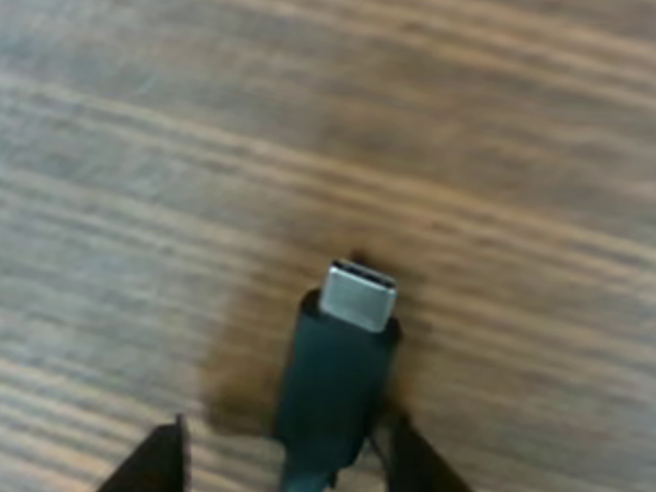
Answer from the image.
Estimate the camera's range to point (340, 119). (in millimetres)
75 mm
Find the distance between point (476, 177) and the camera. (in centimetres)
7.6 cm
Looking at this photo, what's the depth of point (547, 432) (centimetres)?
9.4 cm
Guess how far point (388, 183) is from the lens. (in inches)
3.1 in
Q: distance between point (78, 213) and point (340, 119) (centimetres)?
3.6 cm
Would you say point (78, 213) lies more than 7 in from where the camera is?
nope
